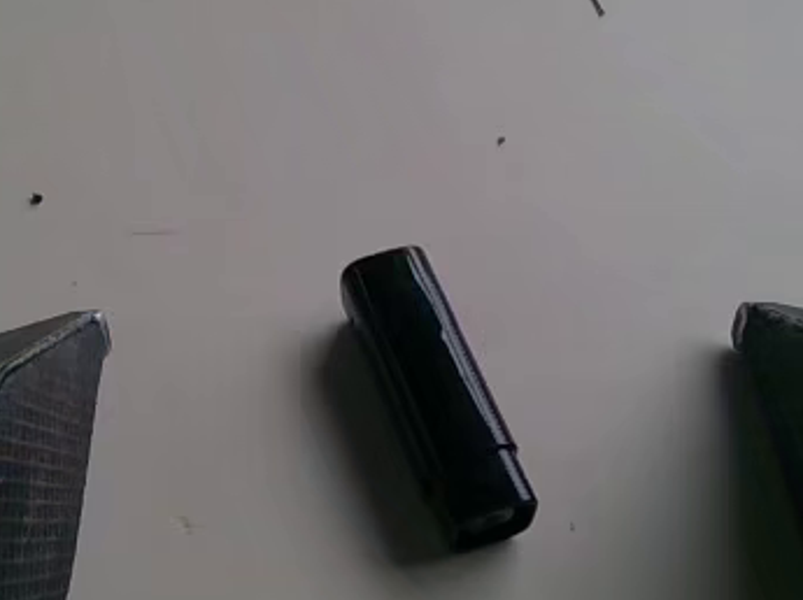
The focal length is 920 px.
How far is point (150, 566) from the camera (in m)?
0.097
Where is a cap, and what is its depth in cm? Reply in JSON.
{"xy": [434, 398], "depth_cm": 9.7}
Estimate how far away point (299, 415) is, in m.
0.108
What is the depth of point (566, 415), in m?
0.105
